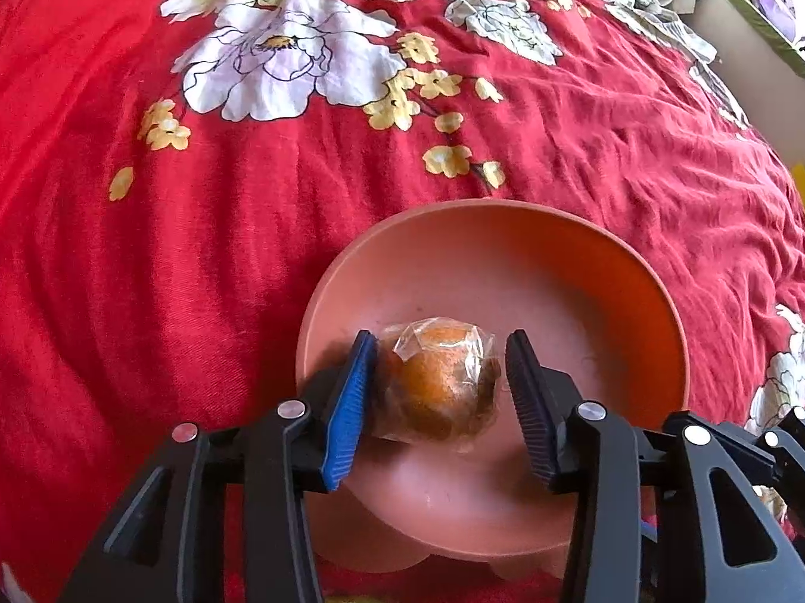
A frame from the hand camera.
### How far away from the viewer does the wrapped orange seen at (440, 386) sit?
Approx. 9.8cm.

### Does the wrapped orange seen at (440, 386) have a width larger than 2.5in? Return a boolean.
False

